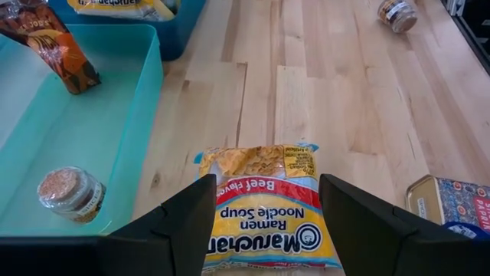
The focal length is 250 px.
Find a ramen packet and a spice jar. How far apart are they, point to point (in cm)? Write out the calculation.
Ramen packet: at (269, 234), depth: about 19.9 cm
Spice jar: at (70, 190), depth: about 20.0 cm
Gap across the image: about 16.6 cm
Depth gap = 20.0 - 19.9 = 0.1 cm
Total distance = sqrt(gap across the image^2 + depth gap^2) = sqrt(16.6^2 + 0.1^2) = 16.6 cm
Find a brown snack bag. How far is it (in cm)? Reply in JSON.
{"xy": [31, 24], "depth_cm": 26.6}
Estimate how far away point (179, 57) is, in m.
0.379
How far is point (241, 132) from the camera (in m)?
0.306
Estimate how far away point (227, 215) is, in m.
0.200
